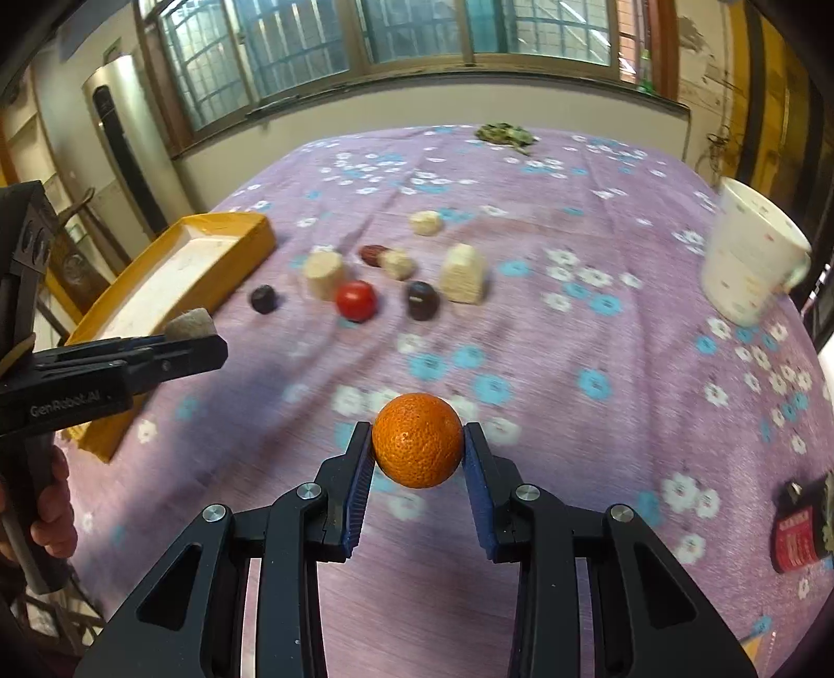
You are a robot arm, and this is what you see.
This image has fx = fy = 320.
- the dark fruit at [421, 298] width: 2.3 centimetres
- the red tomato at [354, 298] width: 2.9 centimetres
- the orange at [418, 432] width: 3.1 centimetres
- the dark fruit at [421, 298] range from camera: 21.2 centimetres
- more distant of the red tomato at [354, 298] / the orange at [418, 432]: The red tomato
